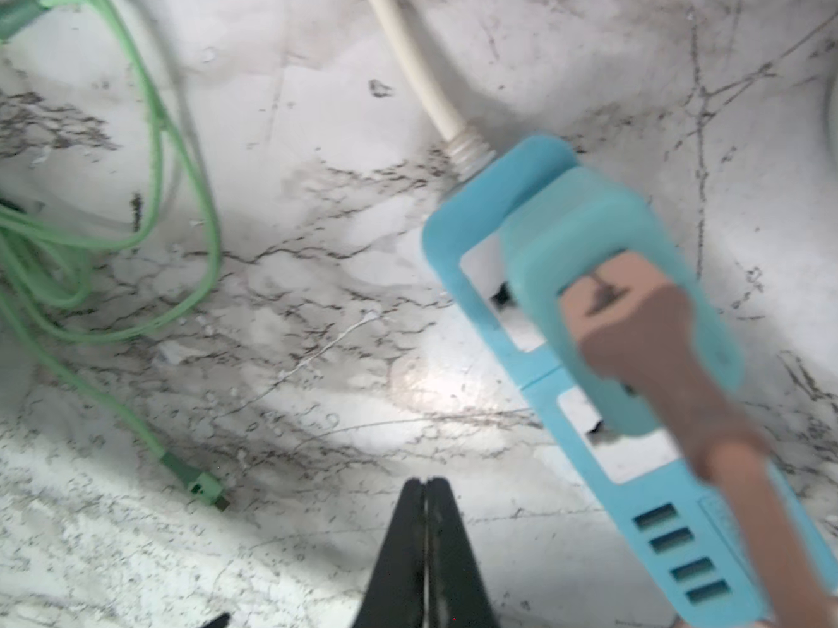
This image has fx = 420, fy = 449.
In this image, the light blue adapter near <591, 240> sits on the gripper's right.
